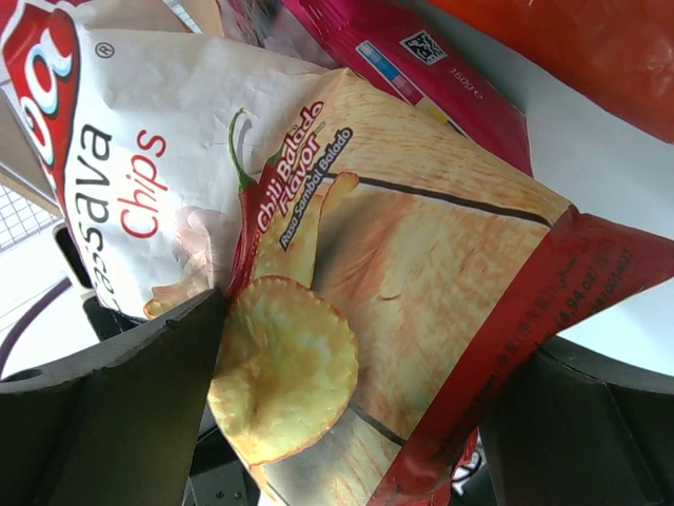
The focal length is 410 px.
Input: depth from camera for the spot at (432,245)
[inches]
Output: Depth: 4.1 in.
Input: Looking at this photo, what's the depth of the spot at (83,424) (inches)?
Output: The depth is 2.8 in.
Input: Estimate the distance between the camera and the spot at (528,420). [inches]
Output: About 3.7 in.
Input: Looking at this photo, what's the depth of the spot at (239,151) (inches)?
Output: The spot at (239,151) sits about 5.3 in away.
Input: Which sits further from the lens, the spot at (59,432) or the spot at (493,227)?
Output: The spot at (493,227).
Input: Compute the depth of the spot at (572,306) in camera coordinates. [inches]
Output: Depth: 3.8 in.
Input: How long would a straight line from the spot at (432,245) to the spot at (528,420) be (inches)?
Output: Best guess: 1.8 in.
